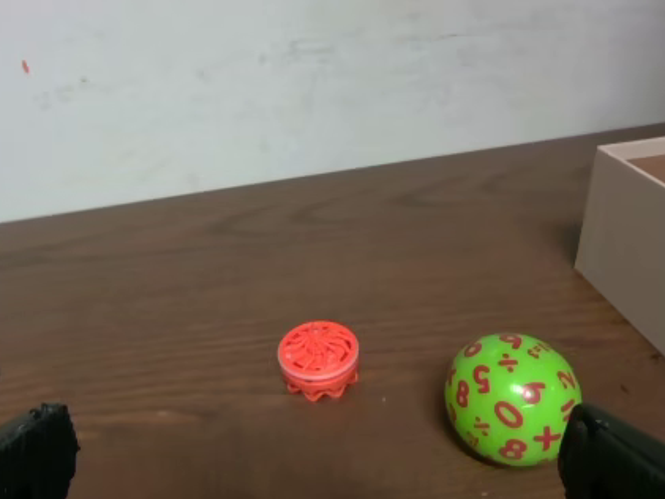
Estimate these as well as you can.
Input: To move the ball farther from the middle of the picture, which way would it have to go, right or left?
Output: right
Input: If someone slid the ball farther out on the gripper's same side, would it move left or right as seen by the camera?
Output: right
